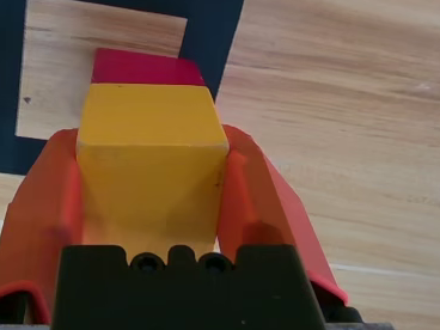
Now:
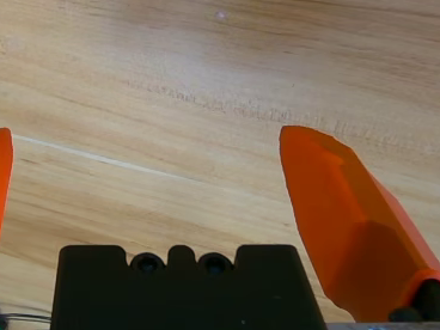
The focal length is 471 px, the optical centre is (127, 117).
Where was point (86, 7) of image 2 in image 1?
[369, 129]
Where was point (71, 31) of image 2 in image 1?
[345, 152]
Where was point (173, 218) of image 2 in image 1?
[394, 311]
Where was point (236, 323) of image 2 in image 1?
on the gripper
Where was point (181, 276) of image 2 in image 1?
on the gripper
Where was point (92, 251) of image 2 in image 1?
on the gripper
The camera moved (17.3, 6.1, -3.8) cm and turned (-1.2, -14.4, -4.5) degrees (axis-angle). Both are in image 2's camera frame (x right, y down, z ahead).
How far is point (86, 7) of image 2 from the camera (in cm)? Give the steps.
Match in image 1: (369, 129)
Lens distortion: small
With the camera's turn undone = (369, 129) rotated by (1.2, 14.4, 4.5) degrees = (543, 148)
Shift in x = 543 - 86 = 457 px
Pixels from centre = 543 - 127 = 416 px
Depth = (focal length × move right - pixels from centre × move ahead) / shift = (471 × 17.3 - 416 × (-3.8)) / 457 = (8148.3 - (-1580.8)) / 457 = 9729.1 / 457 = 21.3 cm
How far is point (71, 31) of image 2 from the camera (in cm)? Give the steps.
Match in image 1: (345, 152)
Lens distortion: small
With the camera's turn undone = (345, 152) rotated by (1.2, 14.4, 4.5) degrees = (507, 172)
Shift in x = 507 - 71 = 436 px
Pixels from centre = 507 - 127 = 380 px
Depth = (focal length × move right - pixels from centre × move ahead) / shift = (471 × 17.3 - 380 × (-3.8)) / 436 = (8148.3 - (-1444)) / 436 = 9592.3 / 436 = 22.0 cm
